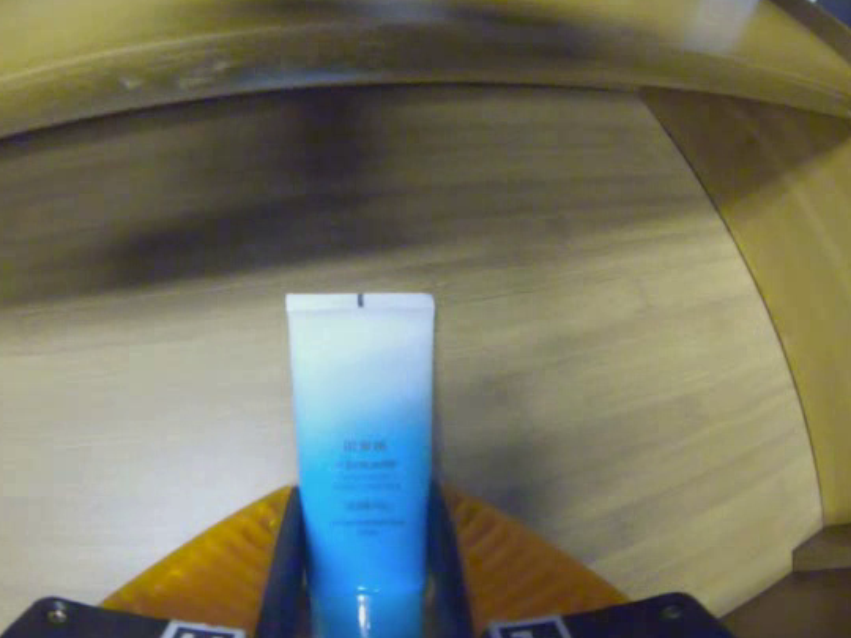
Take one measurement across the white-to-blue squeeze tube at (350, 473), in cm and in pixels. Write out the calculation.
Physical size ≈ 3.6 cm
Edges: (298, 474), (434, 472)
Size in pixels = √((434 − 298)² + (474 − 472)²) = 136 px
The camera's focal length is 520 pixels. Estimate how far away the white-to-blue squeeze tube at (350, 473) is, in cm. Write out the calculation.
Depth = focal length × physical size ÷ size in pixels = 520 × 3.6 ÷ 136 = 13.8 cm
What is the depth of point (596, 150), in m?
0.232
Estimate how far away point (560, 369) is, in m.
0.185
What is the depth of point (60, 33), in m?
0.081
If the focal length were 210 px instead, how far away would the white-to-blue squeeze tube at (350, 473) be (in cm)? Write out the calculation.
Depth = focal length × physical size ÷ size in pixels = 210 × 3.6 ÷ 136 = 5.6 cm
